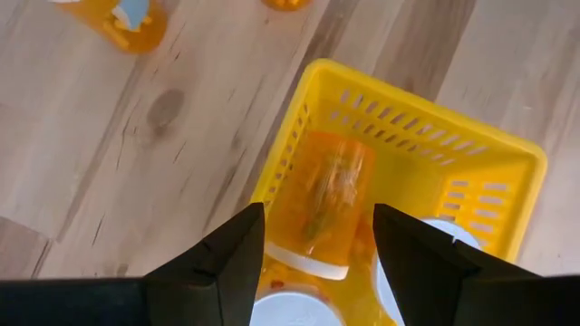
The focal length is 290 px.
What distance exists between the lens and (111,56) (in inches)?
7.32

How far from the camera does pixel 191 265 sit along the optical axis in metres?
0.062

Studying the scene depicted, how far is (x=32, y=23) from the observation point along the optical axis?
0.611 ft

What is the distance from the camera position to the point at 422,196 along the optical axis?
181mm

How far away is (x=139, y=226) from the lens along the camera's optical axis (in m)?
0.180

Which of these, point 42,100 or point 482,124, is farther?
point 42,100

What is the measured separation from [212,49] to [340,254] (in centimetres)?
14.5

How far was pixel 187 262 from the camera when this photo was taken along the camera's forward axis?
6.4 centimetres

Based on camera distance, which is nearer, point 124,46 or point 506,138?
point 506,138

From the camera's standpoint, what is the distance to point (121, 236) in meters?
0.180

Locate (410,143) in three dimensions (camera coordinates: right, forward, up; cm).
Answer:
(6.4, 16.4, 1.1)

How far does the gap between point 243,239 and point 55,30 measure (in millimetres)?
206

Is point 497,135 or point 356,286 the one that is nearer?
point 497,135

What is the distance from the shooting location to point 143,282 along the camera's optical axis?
0.036 meters

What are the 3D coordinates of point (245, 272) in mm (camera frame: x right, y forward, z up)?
(-14, 79, -29)

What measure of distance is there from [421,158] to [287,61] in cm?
10.2

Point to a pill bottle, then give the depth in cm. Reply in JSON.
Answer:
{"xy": [319, 194], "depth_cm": 14.8}

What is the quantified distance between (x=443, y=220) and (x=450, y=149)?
0.053 m
